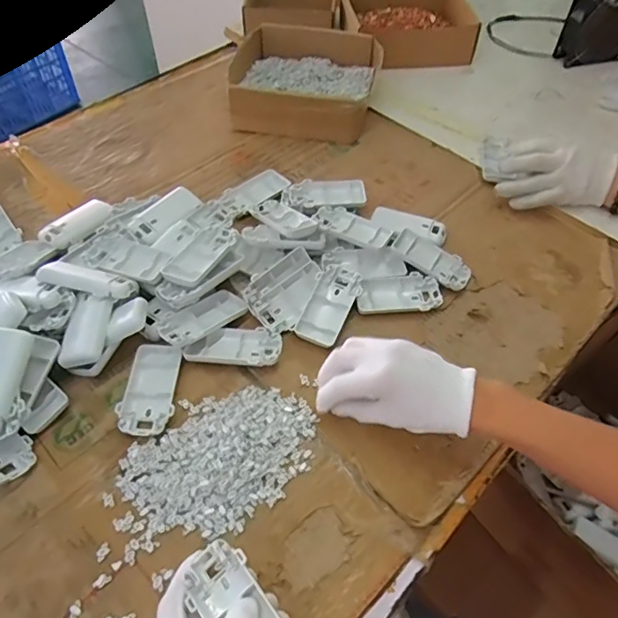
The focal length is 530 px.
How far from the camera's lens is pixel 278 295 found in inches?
22.74

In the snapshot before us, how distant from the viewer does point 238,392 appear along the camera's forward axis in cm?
51.2

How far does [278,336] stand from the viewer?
1.773 ft

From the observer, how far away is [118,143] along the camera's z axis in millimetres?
749

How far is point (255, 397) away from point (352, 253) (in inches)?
8.35

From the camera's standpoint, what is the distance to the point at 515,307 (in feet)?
1.94

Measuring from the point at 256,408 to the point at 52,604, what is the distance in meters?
0.22

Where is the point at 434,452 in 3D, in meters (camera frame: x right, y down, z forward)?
(0.115, 0.132, 0.481)

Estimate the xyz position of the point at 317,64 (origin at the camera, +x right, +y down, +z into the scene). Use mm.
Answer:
(13, -388, 840)

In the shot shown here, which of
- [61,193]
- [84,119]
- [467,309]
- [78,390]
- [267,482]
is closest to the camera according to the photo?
[267,482]

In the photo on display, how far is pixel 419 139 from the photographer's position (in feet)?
2.51

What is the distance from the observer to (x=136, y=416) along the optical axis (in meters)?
0.49

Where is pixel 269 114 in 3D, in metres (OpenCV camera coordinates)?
(-0.055, -0.274, 0.746)

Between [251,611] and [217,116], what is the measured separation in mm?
653

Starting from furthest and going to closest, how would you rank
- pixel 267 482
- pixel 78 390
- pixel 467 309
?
pixel 467 309 > pixel 78 390 > pixel 267 482

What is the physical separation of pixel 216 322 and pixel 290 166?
274mm

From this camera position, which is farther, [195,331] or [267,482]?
[195,331]

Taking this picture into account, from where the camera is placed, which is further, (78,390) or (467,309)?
(467,309)

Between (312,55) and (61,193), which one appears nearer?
(61,193)

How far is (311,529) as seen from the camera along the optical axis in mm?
444

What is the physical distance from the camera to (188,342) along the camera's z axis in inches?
20.76

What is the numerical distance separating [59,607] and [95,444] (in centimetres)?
13.3

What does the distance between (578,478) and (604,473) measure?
2.0cm
